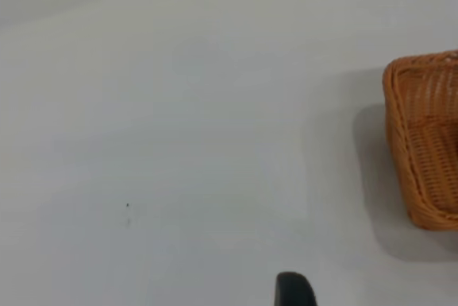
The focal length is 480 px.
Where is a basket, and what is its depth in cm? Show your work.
Position in the image: (420, 83)
Edge pixels: (420, 56), (420, 226)
Apparent span = 226 − 56 = 170 px
Actual span ≈ 17.7 cm
Depth = focal length × actual span / apparent span = 480 × 17.7 / 170 = 50.0 cm
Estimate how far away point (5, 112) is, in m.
0.612
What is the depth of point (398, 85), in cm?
52.3
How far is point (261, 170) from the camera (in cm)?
56.3
